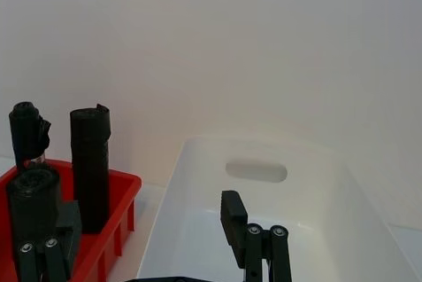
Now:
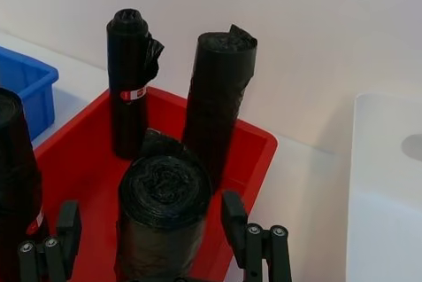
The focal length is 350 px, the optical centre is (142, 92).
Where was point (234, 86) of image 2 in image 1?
[97, 141]
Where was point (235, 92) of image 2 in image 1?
[99, 144]
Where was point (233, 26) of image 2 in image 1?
[98, 104]
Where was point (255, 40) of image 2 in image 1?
[107, 109]
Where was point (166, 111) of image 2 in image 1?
[62, 174]
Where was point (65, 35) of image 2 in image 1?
out of view
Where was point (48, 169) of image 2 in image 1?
out of view
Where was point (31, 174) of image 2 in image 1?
out of view
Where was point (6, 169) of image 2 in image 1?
out of view
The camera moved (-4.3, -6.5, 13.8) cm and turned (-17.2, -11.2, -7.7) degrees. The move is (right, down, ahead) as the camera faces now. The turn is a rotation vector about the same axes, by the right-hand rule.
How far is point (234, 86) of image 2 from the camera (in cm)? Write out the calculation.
Match in image 1: (97, 141)
Lens distortion: small
Corrected for the turn = (97, 141) rotated by (17.2, 11.2, 7.7) degrees = (167, 33)
Shift in x = 167 - 234 = -67 px
Pixels from centre = 167 - 142 = 25 px
Depth = (focal length * move right - pixels from centre * move ahead) / shift = (350 * (-4.3) - 25 * 13.8) / (-67) = (-1505 - 345) / (-67) = -1850 / (-67) = 27.6 cm
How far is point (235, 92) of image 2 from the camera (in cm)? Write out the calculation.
Match in image 1: (99, 144)
Lens distortion: small
Corrected for the turn = (99, 144) rotated by (17.2, 11.2, 7.7) degrees = (169, 37)
Shift in x = 169 - 235 = -66 px
Pixels from centre = 169 - 142 = 27 px
Depth = (focal length * move right - pixels from centre * move ahead) / shift = (350 * (-4.3) - 27 * 13.8) / (-66) = (-1505 - 372.6) / (-66) = -1877.6 / (-66) = 28.4 cm
